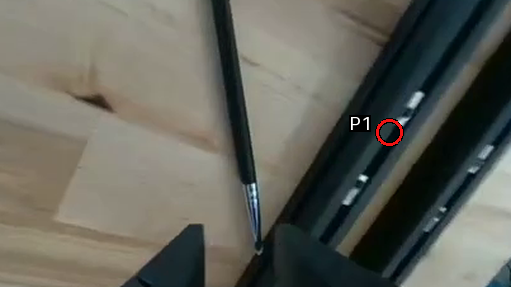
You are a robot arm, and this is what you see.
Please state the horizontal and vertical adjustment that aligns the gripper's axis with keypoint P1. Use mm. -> 60 to the right, 13 up
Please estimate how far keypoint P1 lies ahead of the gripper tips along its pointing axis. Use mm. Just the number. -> 57
